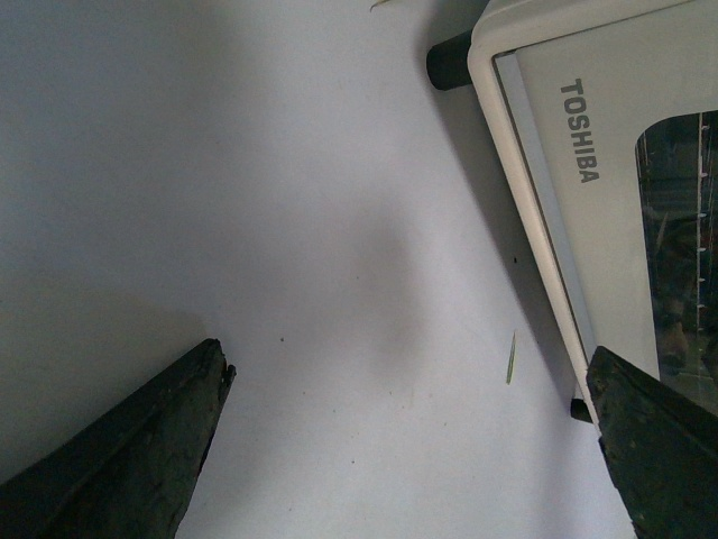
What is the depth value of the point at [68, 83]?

0.078 meters

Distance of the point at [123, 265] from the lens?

0.086 meters

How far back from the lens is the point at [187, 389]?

0.080 meters

